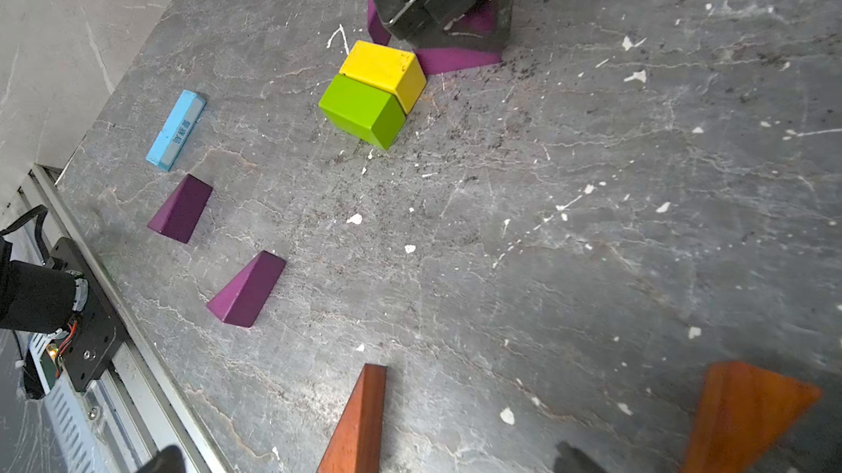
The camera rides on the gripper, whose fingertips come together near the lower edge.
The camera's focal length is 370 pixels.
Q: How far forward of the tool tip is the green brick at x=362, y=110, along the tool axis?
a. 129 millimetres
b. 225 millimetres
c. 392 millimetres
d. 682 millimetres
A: b. 225 millimetres
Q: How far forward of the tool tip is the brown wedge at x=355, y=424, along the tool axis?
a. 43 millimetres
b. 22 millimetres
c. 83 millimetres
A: c. 83 millimetres
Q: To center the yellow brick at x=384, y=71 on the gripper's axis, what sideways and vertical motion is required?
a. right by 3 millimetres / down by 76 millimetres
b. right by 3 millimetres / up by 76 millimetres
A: b. right by 3 millimetres / up by 76 millimetres
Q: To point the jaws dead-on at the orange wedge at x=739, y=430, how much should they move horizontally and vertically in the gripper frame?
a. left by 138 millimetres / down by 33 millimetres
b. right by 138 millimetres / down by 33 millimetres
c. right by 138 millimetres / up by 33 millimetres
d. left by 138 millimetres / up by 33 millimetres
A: b. right by 138 millimetres / down by 33 millimetres
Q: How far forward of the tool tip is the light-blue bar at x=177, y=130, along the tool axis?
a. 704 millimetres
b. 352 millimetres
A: b. 352 millimetres
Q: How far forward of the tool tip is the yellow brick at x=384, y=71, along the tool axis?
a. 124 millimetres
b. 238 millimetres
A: b. 238 millimetres
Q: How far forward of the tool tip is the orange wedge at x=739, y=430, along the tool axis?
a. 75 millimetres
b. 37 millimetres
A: b. 37 millimetres
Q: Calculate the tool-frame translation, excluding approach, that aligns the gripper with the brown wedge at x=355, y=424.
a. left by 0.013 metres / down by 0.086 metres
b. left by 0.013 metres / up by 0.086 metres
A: a. left by 0.013 metres / down by 0.086 metres
